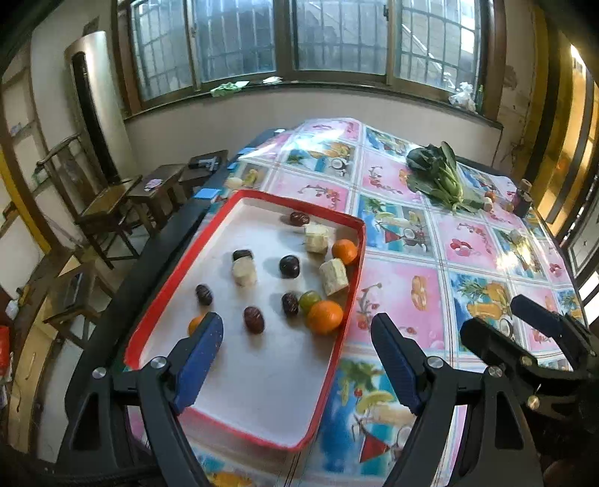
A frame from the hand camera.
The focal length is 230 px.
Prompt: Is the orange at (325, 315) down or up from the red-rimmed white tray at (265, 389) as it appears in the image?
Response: up

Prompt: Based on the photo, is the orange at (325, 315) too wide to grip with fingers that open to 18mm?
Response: yes

